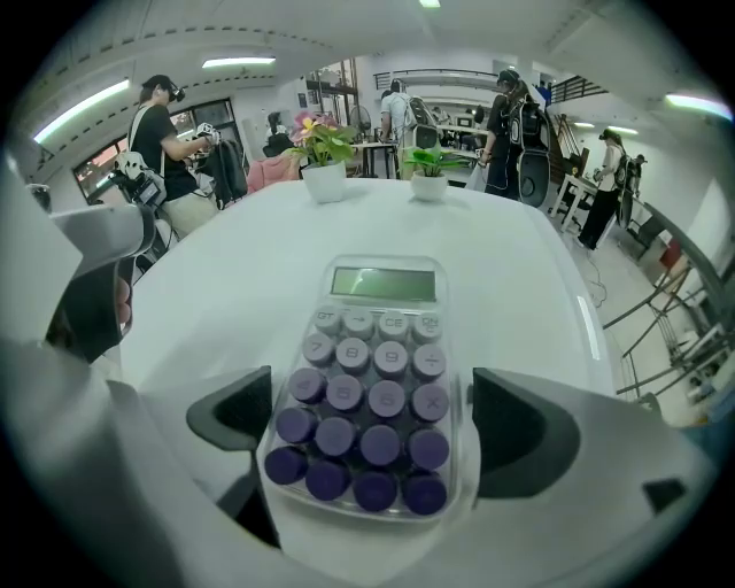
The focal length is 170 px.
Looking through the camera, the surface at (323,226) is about 24.2 centimeters away.
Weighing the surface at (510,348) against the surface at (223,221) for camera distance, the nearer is the surface at (510,348).
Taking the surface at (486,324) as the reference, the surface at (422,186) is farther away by 13.7 centimeters.
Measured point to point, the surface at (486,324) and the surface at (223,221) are 54.9 centimeters apart.
